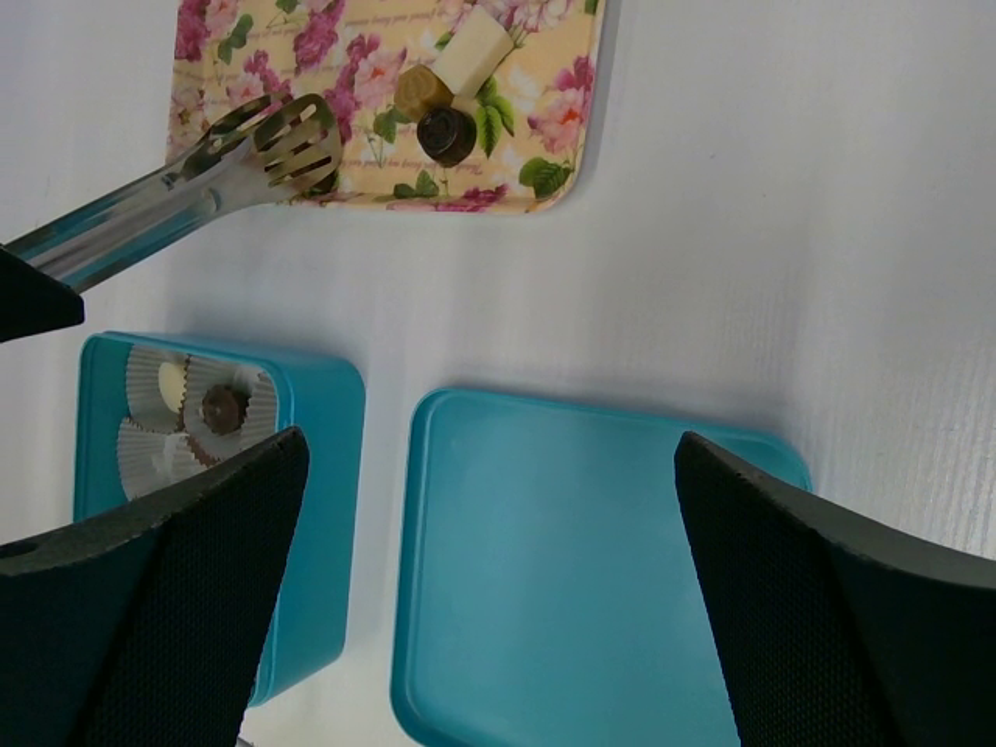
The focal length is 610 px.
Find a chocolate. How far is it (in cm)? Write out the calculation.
Position in the image: (447, 133)
Edges: (427, 114), (467, 155)
Size in pixels = √((467 − 427)² + (155 − 114)²) = 57 px
Physical size ≈ 2.8 cm
Distance from the camera = focal length × physical size / size in pixels = 610 × 2.8 / 57 = 30.0 cm
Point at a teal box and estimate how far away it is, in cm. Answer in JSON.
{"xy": [319, 388], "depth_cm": 31.3}
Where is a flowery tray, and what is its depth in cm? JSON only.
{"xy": [344, 50], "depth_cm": 33.6}
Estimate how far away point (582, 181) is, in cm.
27.6
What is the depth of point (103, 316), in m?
0.468
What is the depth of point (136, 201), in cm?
26.7
